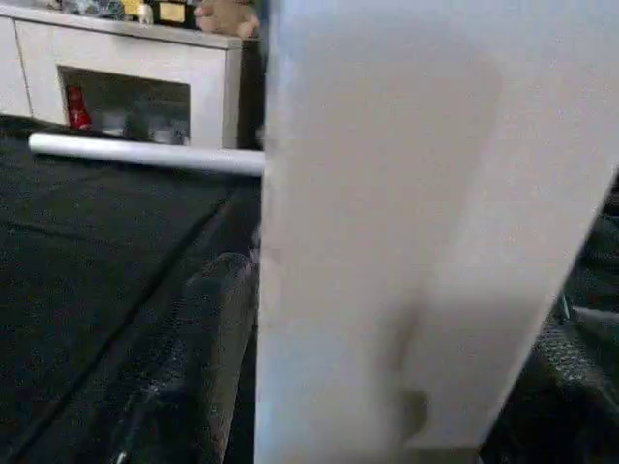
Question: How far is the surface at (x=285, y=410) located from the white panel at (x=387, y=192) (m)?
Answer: 0.045 meters

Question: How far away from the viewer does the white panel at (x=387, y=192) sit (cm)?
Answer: 5.5 centimeters

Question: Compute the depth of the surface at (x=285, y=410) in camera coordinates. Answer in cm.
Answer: 7.1 centimeters

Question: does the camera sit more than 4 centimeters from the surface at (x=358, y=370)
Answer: yes

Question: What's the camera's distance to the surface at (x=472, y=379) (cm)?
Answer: 6.7 centimeters

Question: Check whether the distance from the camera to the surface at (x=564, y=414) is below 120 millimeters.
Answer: yes

